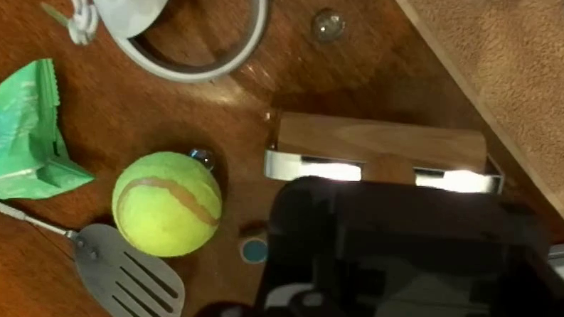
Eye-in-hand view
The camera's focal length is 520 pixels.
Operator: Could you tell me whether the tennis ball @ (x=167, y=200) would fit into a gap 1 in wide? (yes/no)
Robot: no
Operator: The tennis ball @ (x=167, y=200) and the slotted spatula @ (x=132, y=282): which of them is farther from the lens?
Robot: slotted spatula
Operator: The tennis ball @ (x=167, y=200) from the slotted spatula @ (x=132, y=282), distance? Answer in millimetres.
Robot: 82
